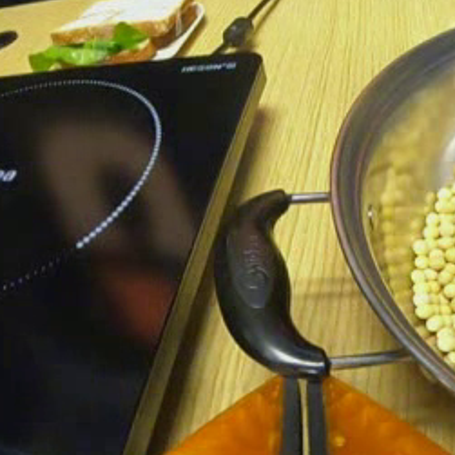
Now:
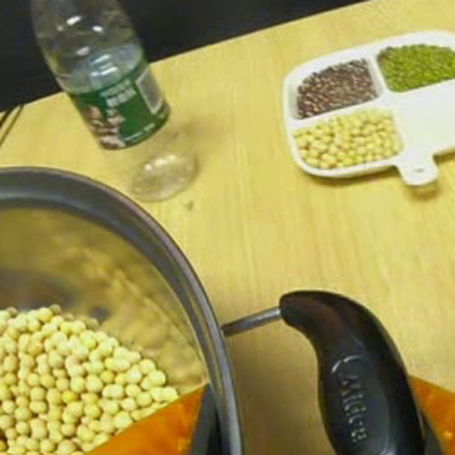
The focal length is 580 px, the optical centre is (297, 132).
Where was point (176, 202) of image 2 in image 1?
out of view
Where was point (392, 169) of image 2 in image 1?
out of view
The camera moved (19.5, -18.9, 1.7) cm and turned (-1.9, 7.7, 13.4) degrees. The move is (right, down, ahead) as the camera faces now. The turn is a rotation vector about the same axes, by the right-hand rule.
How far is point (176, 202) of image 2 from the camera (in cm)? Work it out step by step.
Same point in image 1: out of view, so can't triangulate
Depth ≈ 43.3 cm
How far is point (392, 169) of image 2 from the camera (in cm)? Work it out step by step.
Same point in image 1: out of view, so can't triangulate
Depth ≈ 40.0 cm
